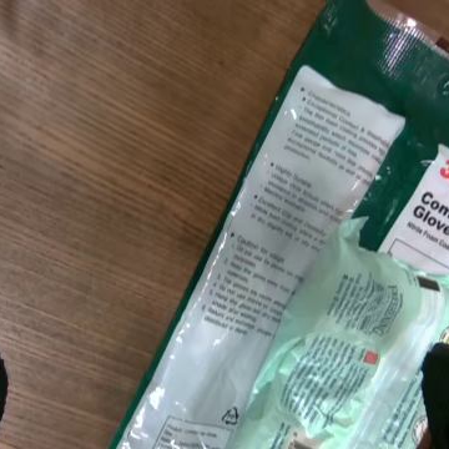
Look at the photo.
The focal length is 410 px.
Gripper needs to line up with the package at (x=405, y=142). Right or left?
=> right
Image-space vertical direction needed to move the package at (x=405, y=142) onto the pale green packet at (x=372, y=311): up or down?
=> down
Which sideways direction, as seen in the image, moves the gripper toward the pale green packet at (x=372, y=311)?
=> right
